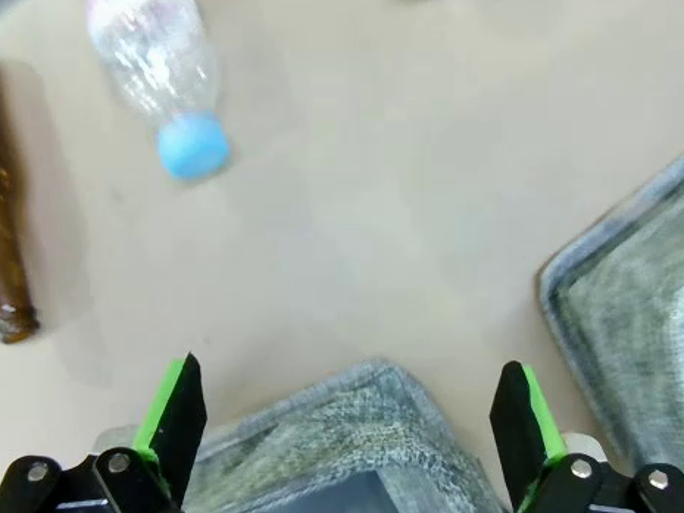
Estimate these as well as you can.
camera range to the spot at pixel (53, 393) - 10.5in
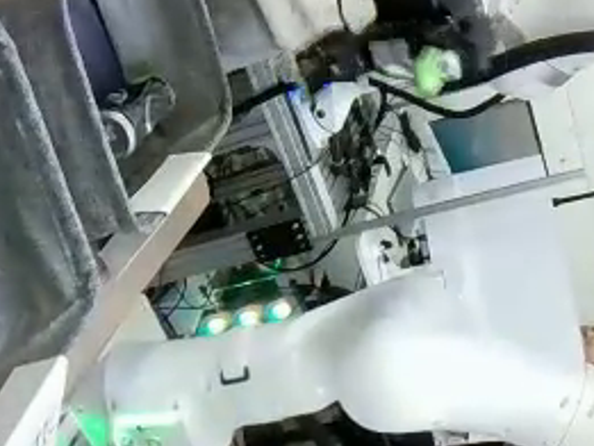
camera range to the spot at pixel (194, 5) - 33.1in
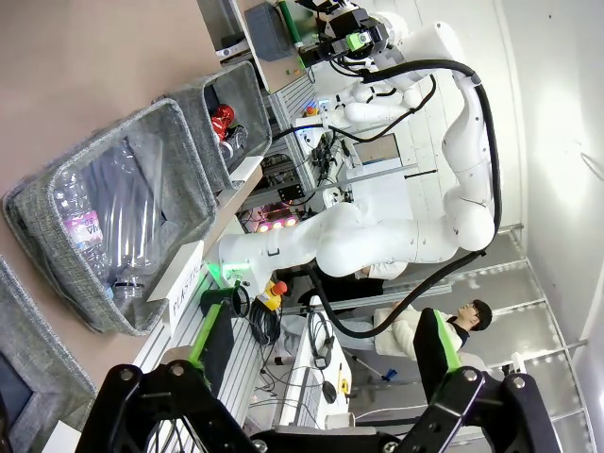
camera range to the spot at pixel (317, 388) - 43.7in
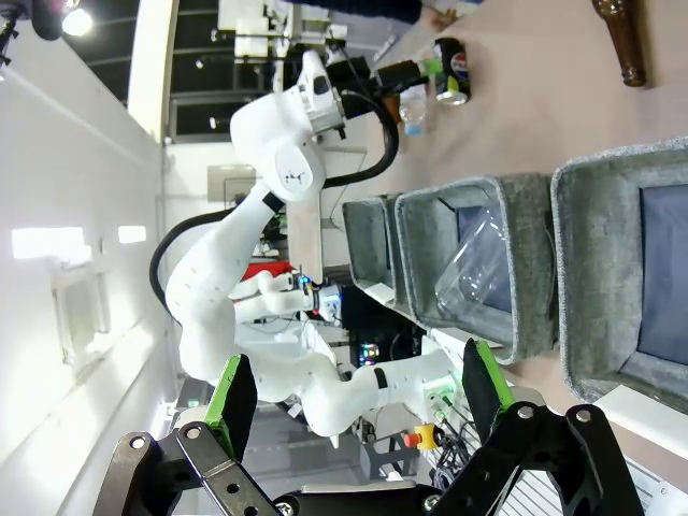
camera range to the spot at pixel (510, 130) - 19.8in
